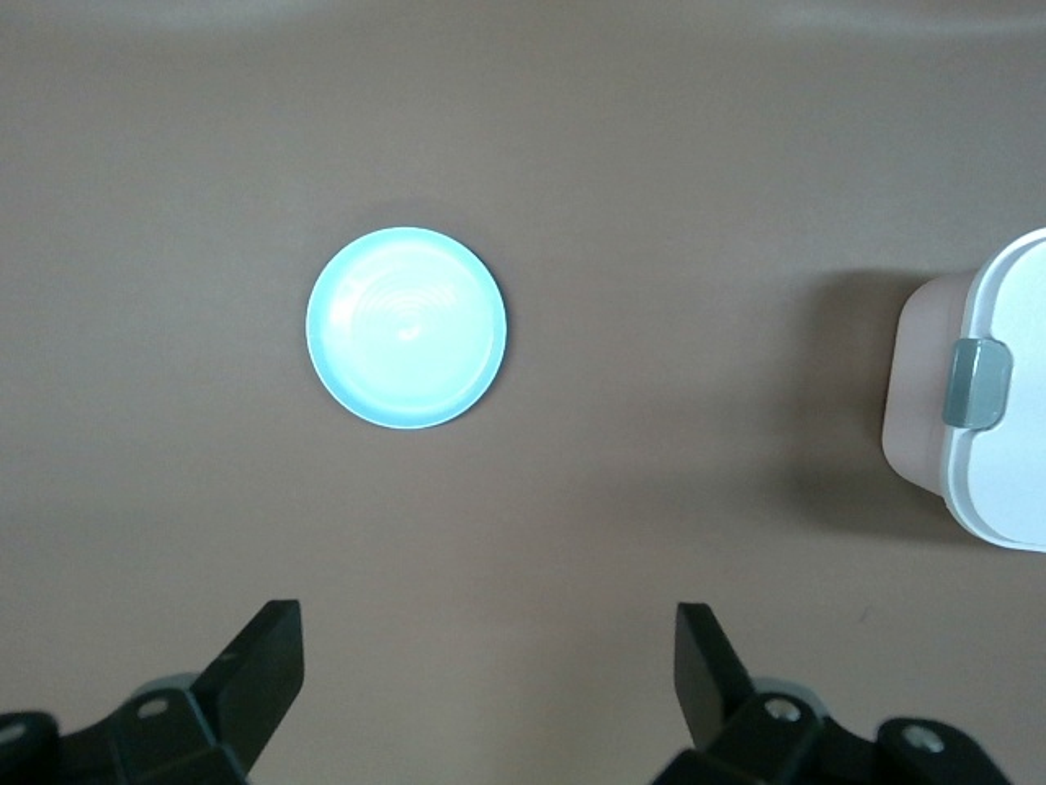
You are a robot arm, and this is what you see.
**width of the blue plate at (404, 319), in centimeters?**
18.7 centimetres, roughly.

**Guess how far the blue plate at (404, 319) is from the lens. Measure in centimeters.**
Maybe 59.9 centimetres.

